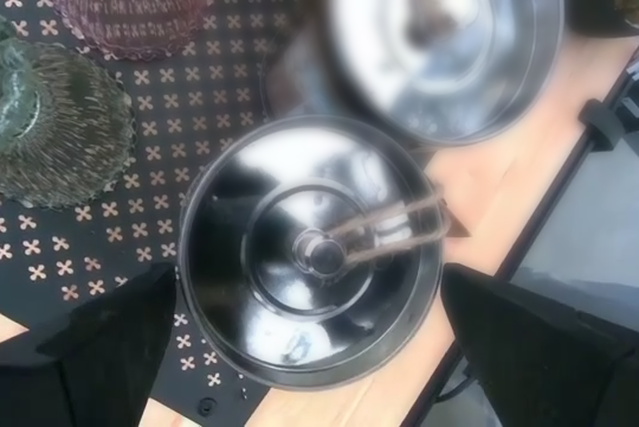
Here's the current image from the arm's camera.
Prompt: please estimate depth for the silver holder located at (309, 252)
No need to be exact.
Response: approx. 11 centimeters

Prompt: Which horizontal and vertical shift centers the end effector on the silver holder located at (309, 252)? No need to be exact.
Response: left by 0 centimeters / up by 1 centimeter

